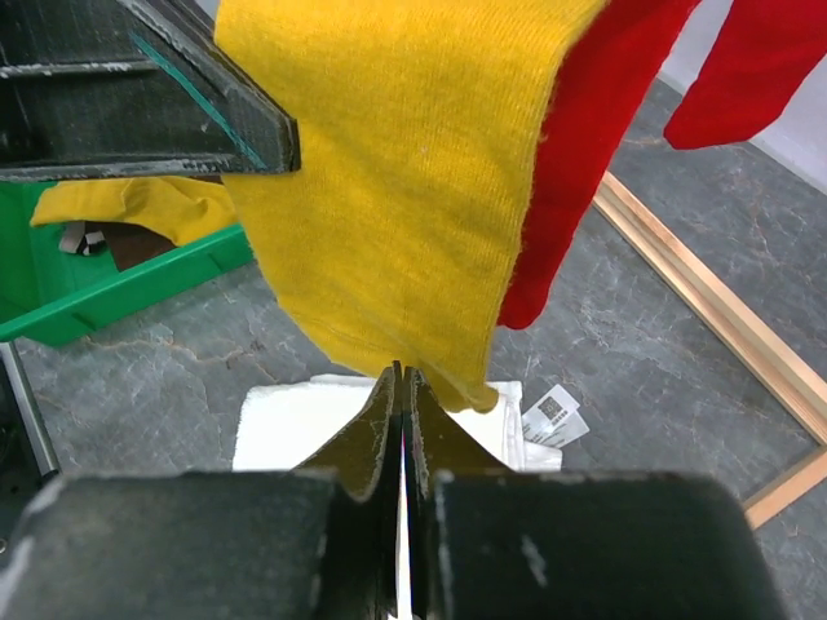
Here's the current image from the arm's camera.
[request] After turning the image 90 degrees clockwise, is the mustard yellow sock at pixel (385, 244) below or above the red sock at pixel (607, 74)?
A. below
B. above
[reply] B. above
[request] Picture a shutter sliding down over the image from the top. Which gets covered first: the red sock at pixel (607, 74) or the mustard yellow sock at pixel (385, 244)?
A. the mustard yellow sock
B. the red sock
[reply] B. the red sock
[request] Where would you grab the red sock at pixel (607, 74), its left or right side, to pull it in toward the middle of the image?
A. right
B. left
[reply] B. left
